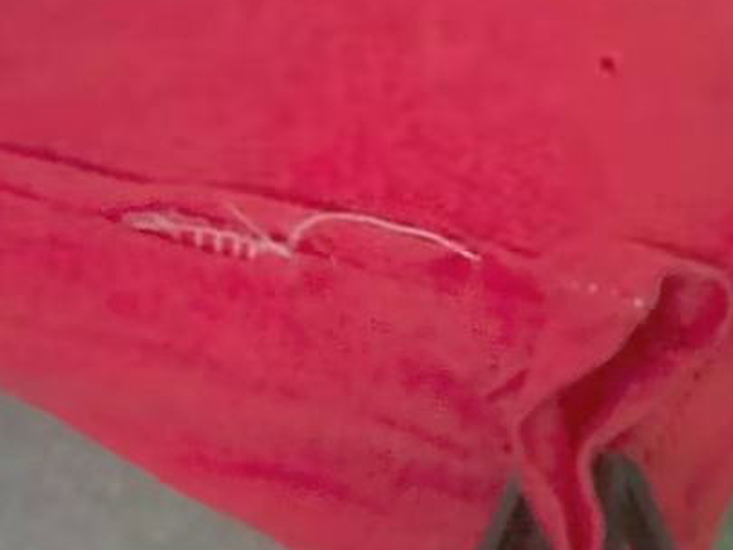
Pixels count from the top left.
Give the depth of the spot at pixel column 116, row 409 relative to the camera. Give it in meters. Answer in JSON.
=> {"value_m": 0.135}
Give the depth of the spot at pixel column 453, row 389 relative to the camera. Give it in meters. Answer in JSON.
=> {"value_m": 0.118}
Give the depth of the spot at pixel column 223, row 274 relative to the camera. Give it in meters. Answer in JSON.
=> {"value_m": 0.132}
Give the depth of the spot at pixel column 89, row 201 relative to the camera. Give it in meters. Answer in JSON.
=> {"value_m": 0.141}
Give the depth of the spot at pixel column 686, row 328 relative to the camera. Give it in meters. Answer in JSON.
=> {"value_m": 0.106}
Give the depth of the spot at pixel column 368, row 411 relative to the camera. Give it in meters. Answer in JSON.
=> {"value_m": 0.122}
